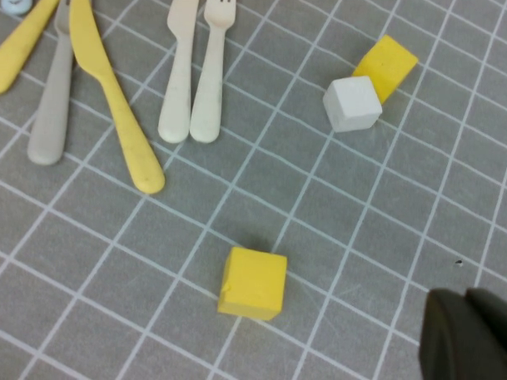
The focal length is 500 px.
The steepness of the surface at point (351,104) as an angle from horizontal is 6°.
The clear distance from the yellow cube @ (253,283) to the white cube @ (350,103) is 5.2 inches.
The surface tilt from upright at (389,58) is 85°.
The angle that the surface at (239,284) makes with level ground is 2°.
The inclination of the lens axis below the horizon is 63°.
